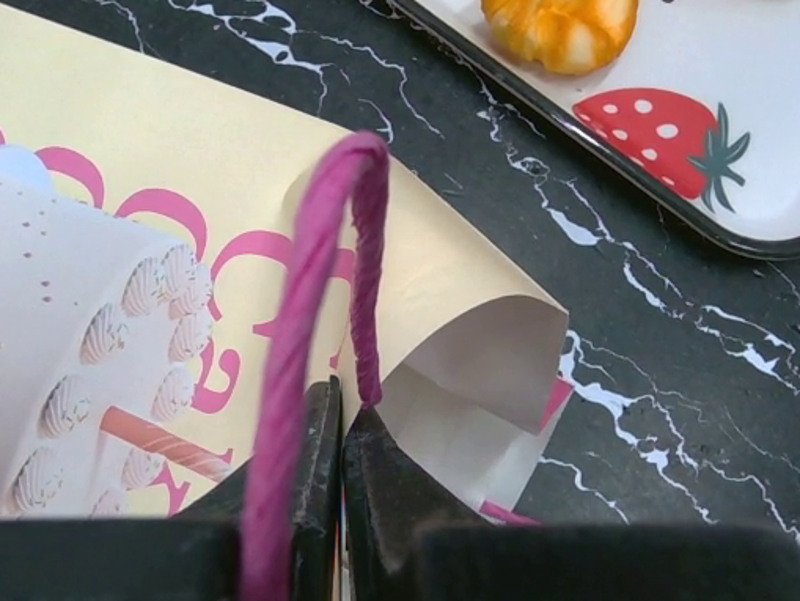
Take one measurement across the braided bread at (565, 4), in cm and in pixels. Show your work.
Real span ≈ 7.3 cm
Edge pixels: (481, 4), (637, 4)
Span in pixels = 637 - 481 = 156 px
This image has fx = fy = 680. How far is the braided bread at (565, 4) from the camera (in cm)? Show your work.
Depth = focal length · real span / span in pixels = 680 · 7.3 / 156 = 31.8 cm
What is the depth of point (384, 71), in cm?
33.5
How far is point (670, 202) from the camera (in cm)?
30.3
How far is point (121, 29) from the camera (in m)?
0.344
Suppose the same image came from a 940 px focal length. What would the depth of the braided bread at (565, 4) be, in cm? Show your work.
Depth = focal length · real span / span in pixels = 940 · 7.3 / 156 = 44.0 cm
